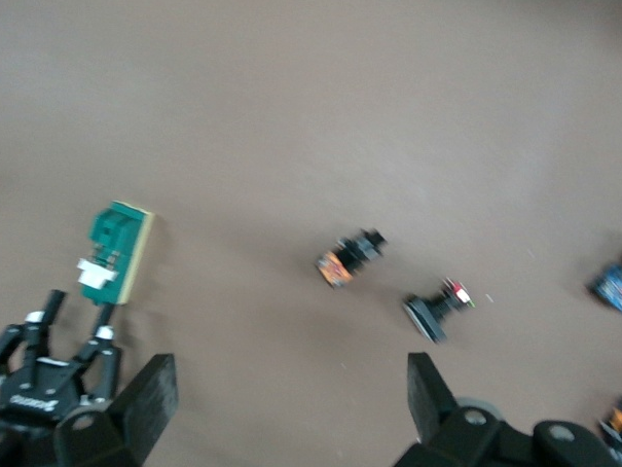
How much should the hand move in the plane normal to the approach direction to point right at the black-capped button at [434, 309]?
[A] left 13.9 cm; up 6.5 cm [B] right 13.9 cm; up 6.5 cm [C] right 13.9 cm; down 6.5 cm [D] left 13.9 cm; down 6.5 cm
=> [C]
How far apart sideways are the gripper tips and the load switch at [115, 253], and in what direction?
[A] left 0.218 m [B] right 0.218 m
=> [A]
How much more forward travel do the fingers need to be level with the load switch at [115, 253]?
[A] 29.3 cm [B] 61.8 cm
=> [A]
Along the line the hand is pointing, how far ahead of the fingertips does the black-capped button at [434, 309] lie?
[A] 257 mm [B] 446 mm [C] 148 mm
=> [A]
